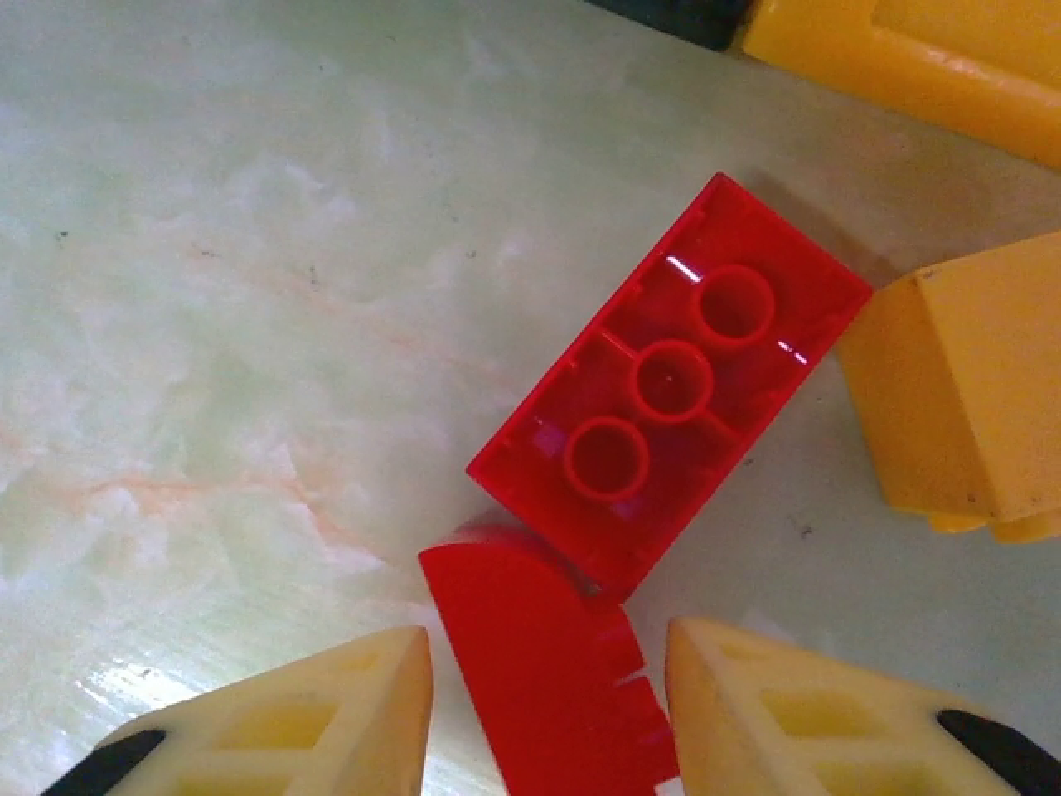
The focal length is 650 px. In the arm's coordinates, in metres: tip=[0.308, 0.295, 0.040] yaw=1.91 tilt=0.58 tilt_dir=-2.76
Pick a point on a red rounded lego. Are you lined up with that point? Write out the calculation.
Red rounded lego: at (539, 664)
Going straight down, the gripper lands at: (547, 652)
Gap right in the image ≈ -0.001 m
Gap up in the image ≈ -0.001 m
Image right, in the arm's axes = (cos(yaw), sin(yaw)) = (cos(1.91), sin(1.91)) = (-0.333, 0.943)
Image up, in the arm's axes = (-sin(yaw), cos(yaw)) = (-0.943, -0.333)
Move = gap right × image right + gap up × image up = -0.001 × (-0.333, 0.943) + (-0.001) × (-0.943, -0.333) = (0.001, -0.001) m
New position = tip + move = (0.308, 0.295) + (0.001, -0.001) = (0.309, 0.294) m
Length of the move = √(0.001² + (-0.001)²) = 0.001 m
Lined up (within 0.02 m)? 0.001 < 0.02, so yes
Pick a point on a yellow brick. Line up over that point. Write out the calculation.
Yellow brick: at (970, 390)
Going straight down, the gripper lands at: (547, 652)
Gap right in the image ≈ 0.062 m
Gap up in the image ≈ 0.037 m
Image right, in the arm's axes = (cos(yaw), sin(yaw)) = (cos(1.91), sin(1.91)) = (-0.333, 0.943)
Image up, in the arm's axes = (-sin(yaw), cos(yaw)) = (-0.943, -0.333)
Move = gap right × image right + gap up × image up = 0.062 × (-0.333, 0.943) + 0.037 × (-0.943, -0.333) = (-0.056, 0.046) m
New position = tip + move = (0.308, 0.295) + (-0.056, 0.046) = (0.252, 0.341) m
Length of the move = √((-0.056)² + 0.046²) = 0.072 m
Lined up already (within 0.02 m)? 0.072 ≥ 0.02, so no
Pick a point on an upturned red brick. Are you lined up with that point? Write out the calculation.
Upturned red brick: at (672, 382)
Going straight down, the gripper lands at: (547, 652)
Gap right in the image ≈ 0.021 m
Gap up in the image ≈ 0.040 m
Image right, in the arm's axes = (cos(yaw), sin(yaw)) = (cos(1.91), sin(1.91)) = (-0.333, 0.943)
Image up, in the arm's axes = (-sin(yaw), cos(yaw)) = (-0.943, -0.333)
Move = gap right × image right + gap up × image up = 0.021 × (-0.333, 0.943) + 0.040 × (-0.943, -0.333) = (-0.045, 0.006) m
New position = tip + move = (0.308, 0.295) + (-0.045, 0.006) = (0.263, 0.301) m
Length of the move = √((-0.045)² + 0.006²) = 0.045 m
Lined up (within 0.02 m)? 0.045 ≥ 0.02, so no
